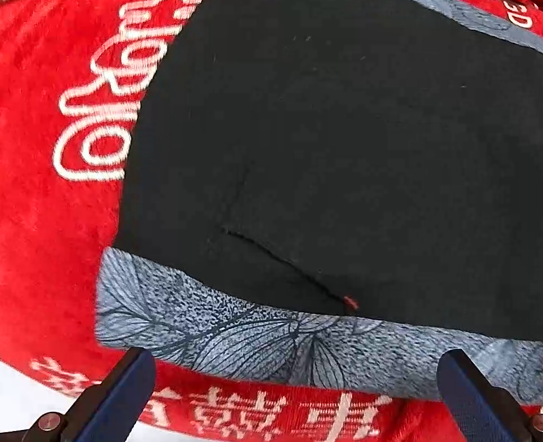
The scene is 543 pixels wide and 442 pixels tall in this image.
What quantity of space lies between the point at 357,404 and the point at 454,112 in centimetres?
21.0

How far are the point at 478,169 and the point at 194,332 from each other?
0.20 metres

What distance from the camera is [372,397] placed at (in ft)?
0.64

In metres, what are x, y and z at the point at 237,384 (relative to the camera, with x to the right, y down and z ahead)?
(-0.023, 0.100, 0.192)

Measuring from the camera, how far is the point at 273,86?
0.19 meters

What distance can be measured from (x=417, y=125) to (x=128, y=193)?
178 millimetres

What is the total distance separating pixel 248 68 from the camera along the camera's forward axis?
7.75 inches

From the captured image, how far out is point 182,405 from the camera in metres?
0.20

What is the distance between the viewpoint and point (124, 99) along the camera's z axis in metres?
0.20

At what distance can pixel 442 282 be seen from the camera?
0.17 meters

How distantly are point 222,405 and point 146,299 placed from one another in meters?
0.10

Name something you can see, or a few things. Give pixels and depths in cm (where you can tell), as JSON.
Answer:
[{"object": "red blanket", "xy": [7, 218], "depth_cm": 19.2}, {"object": "grey-blue leaf-print side band", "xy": [291, 349]}]

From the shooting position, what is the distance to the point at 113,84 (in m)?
0.21

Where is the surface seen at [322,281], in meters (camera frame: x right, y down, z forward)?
(0.026, 0.031, 0.170)

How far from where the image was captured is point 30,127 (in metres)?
0.20
